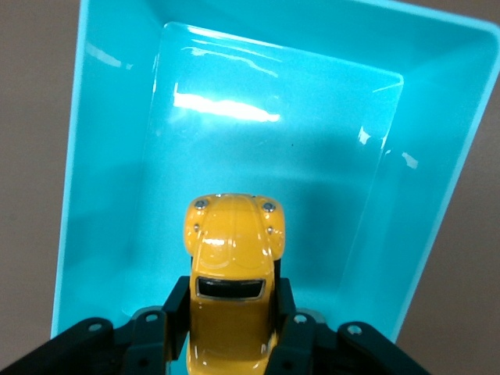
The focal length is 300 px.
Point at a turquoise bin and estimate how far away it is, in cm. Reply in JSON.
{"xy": [336, 108], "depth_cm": 27.3}
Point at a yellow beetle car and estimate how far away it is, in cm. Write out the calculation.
Pixel: (233, 230)
Opposite edges: (190, 284), (274, 284)
Apparent span = 274 − 190 = 84 px
Physical span ≈ 3.8 cm
Depth = focal length × physical span ÷ apparent span = 300 × 3.8 ÷ 84 = 13.6 cm
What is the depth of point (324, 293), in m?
0.314
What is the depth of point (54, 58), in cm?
27.4
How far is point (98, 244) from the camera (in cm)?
24.0
